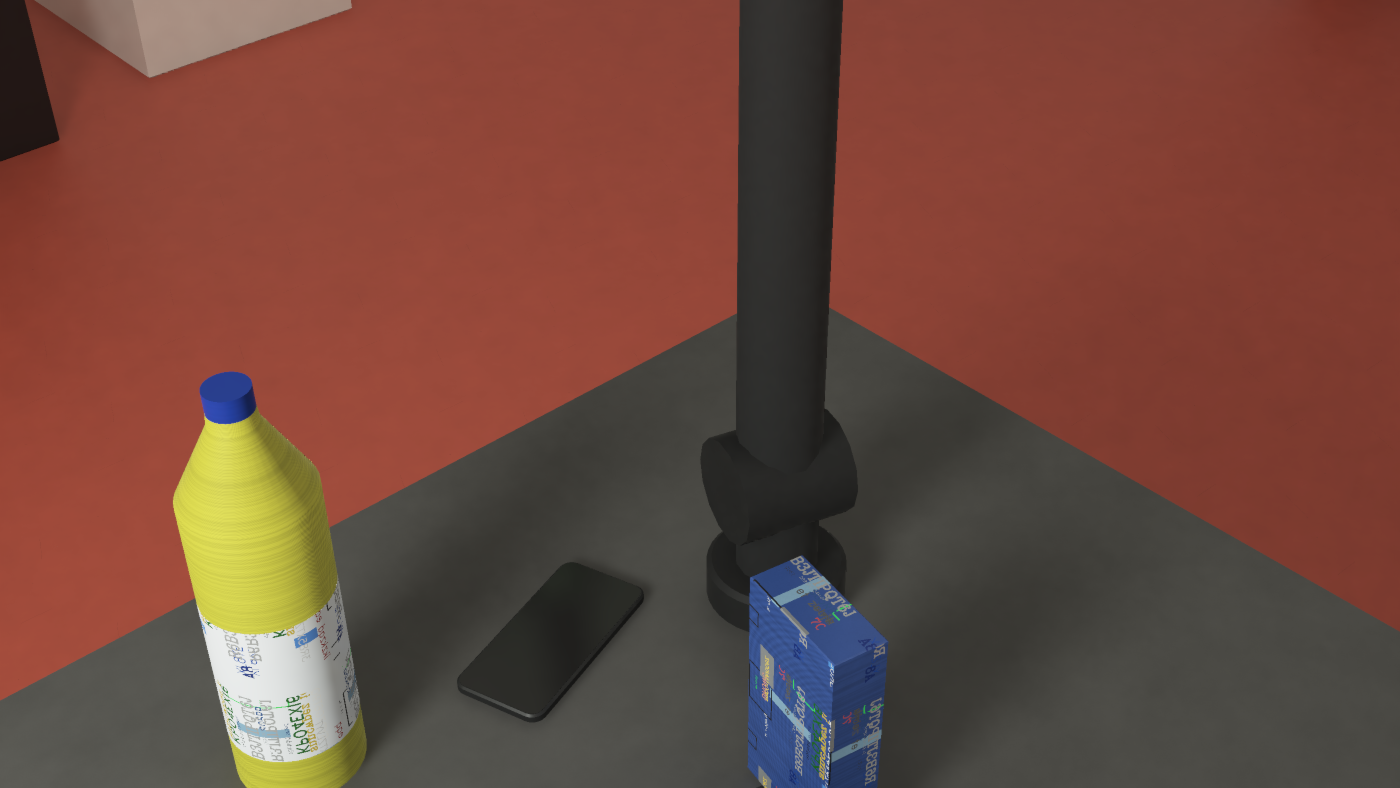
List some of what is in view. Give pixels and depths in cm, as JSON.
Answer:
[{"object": "phone", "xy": [550, 642], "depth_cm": 128.7}, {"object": "box", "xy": [812, 683], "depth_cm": 106.5}]

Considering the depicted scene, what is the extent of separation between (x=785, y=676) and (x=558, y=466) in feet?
1.38

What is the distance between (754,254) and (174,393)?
5.398 ft

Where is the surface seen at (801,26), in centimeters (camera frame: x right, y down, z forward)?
(5.9, -21.3, 103.1)

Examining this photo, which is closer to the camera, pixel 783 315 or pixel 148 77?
pixel 783 315

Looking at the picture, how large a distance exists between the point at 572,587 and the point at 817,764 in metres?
0.30

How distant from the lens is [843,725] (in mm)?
1069

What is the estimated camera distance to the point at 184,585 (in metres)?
2.24

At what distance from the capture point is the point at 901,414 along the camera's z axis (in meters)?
1.51

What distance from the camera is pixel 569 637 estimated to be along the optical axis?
1.29 meters

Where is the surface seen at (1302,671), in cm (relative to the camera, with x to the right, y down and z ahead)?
(43.0, 19.8, 126.9)

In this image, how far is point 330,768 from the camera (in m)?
1.18

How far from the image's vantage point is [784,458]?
1225 millimetres

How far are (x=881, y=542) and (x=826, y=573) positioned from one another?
3.73 inches

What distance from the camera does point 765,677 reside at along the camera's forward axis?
3.684 ft

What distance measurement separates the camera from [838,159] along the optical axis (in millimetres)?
3108

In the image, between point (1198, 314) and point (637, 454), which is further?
point (1198, 314)

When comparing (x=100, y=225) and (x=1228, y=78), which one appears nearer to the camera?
(x=100, y=225)
